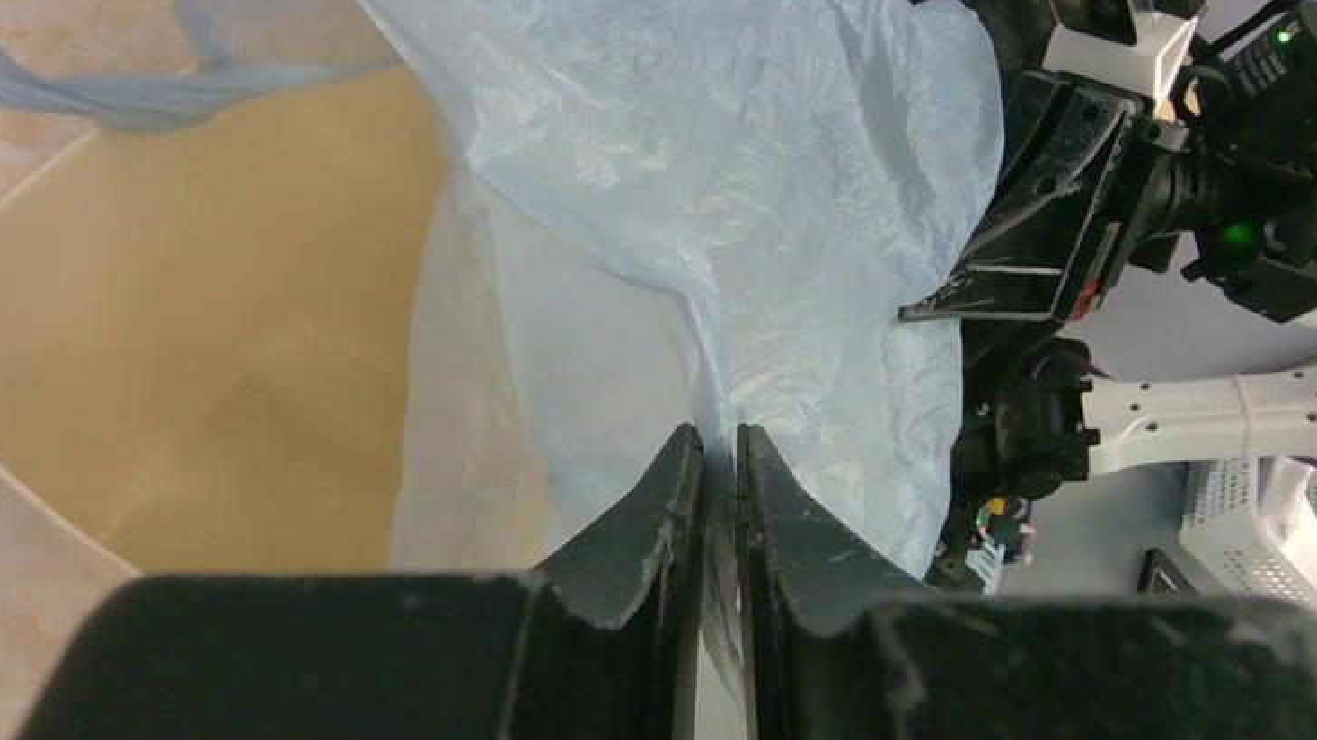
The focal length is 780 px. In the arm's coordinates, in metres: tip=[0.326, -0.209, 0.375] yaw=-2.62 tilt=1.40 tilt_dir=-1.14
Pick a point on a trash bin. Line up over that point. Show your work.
Trash bin: at (200, 406)
Going straight down, the gripper lands at: (408, 659)
Error right in the image ~ -0.133 m
Error up in the image ~ 0.114 m
Image right, in the arm's axes = (cos(yaw), sin(yaw)) = (cos(-2.62), sin(-2.62)) = (-0.867, -0.498)
Image up, in the arm's axes = (-sin(yaw), cos(yaw)) = (0.498, -0.867)
Move = error right * image right + error up * image up = -0.133 * (-0.867, -0.498) + 0.114 * (0.498, -0.867) = (0.172, -0.033) m
Goal = tip + move = (0.326, -0.209) + (0.172, -0.033) = (0.498, -0.242) m
Distance to move = sqrt(0.172**2 + (-0.033)**2) = 0.175 m
Lined up before the move (within 0.02 m)? 0.175 >= 0.02, so no
